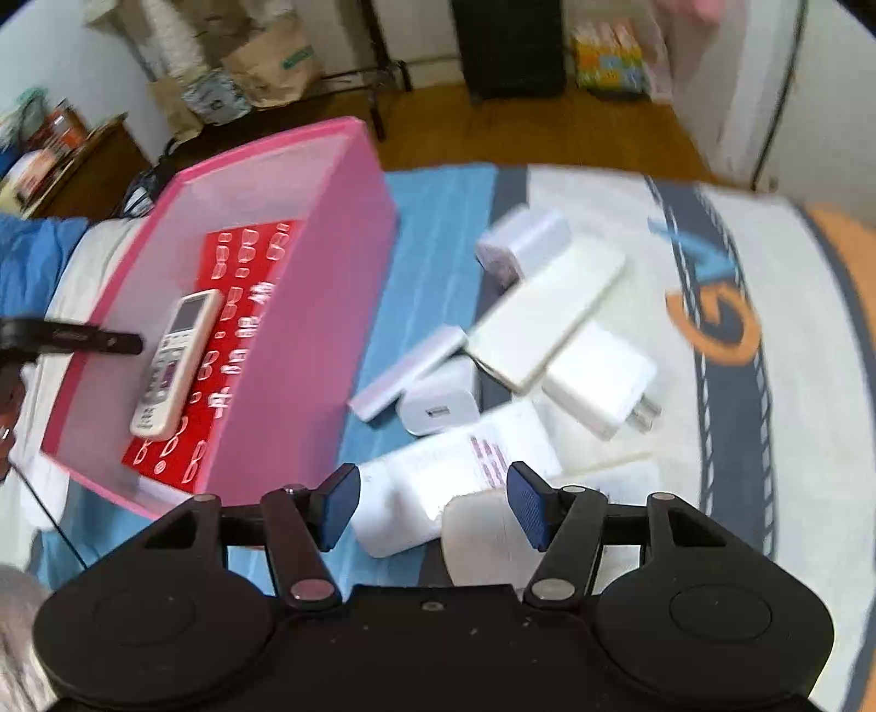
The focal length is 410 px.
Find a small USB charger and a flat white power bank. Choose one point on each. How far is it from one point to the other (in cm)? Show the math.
Small USB charger: at (438, 402), depth ~ 22.2 cm
Flat white power bank: at (547, 317), depth ~ 25.5 cm
Gap across the image ~ 8.8 cm
Depth gap = 25.5 - 22.2 = 3.3 cm
Total distance = sqrt(gap across the image**2 + depth gap**2) = sqrt(8.8**2 + 3.3**2) = 9.4 cm
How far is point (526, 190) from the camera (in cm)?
33.7
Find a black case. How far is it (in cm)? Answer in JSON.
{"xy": [508, 49], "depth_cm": 98.1}
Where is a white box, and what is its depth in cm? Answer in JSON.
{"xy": [454, 474], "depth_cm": 21.7}
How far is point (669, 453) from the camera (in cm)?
21.0
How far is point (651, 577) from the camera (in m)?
0.055
